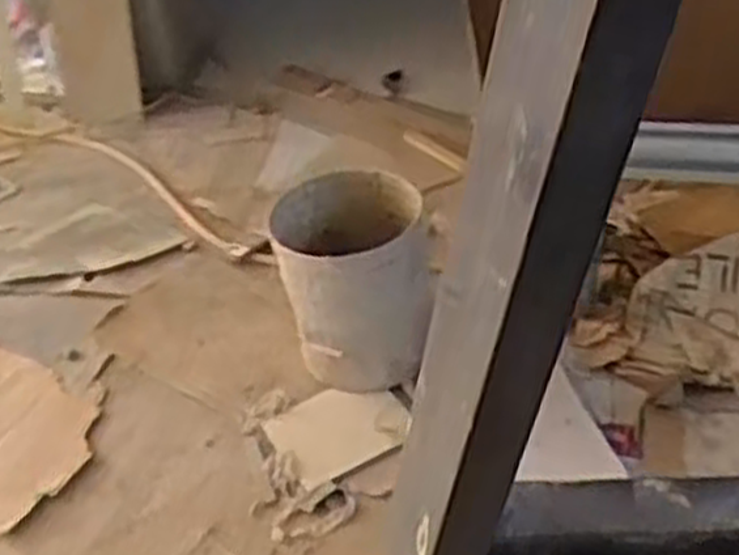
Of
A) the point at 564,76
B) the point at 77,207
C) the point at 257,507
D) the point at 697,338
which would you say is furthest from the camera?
the point at 77,207

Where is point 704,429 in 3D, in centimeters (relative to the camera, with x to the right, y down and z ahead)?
(61.4, 27.9, 188.2)

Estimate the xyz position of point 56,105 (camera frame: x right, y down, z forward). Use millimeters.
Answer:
(-831, -457, 2772)

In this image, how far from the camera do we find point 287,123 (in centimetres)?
270.7

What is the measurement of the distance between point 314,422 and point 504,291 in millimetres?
1697

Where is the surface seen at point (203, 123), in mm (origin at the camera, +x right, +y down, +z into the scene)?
(-425, -393, 2660)

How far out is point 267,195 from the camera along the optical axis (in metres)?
2.548

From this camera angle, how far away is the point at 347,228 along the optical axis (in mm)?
2025

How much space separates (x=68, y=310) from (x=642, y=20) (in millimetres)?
2227

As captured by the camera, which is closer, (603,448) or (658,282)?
(603,448)

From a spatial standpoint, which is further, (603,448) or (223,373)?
(223,373)

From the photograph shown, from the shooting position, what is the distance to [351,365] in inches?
77.21

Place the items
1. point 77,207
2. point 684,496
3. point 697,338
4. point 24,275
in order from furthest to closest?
point 77,207 → point 24,275 → point 697,338 → point 684,496

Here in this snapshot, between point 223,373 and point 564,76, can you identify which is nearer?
point 564,76

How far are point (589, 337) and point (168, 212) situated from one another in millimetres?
1009

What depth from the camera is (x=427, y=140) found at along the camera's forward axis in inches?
100.97

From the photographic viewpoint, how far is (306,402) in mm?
1974

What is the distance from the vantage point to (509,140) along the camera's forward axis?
10.72 inches

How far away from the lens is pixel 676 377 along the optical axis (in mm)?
1955

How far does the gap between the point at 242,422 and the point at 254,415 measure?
0.99 inches

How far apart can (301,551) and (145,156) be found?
4.324ft

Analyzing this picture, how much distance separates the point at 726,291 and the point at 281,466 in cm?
95.4

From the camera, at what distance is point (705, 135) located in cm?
122.9
